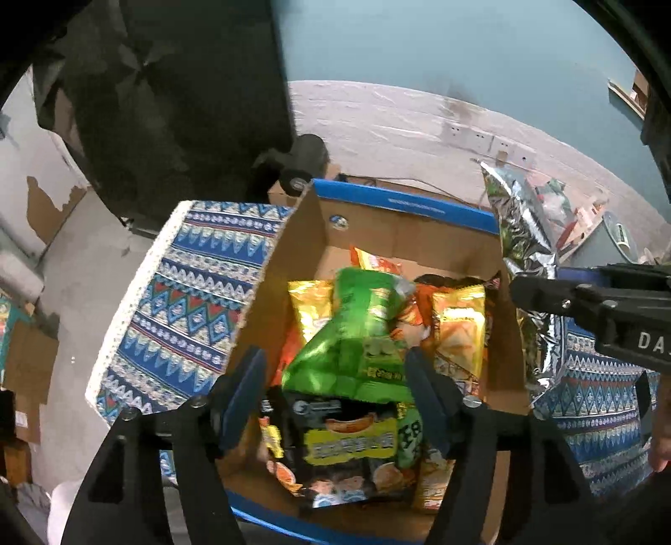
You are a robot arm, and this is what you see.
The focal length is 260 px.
Q1. Locate a cardboard box with one point. Answer 'can't see it' if you can't see it.
A1. (x=420, y=226)

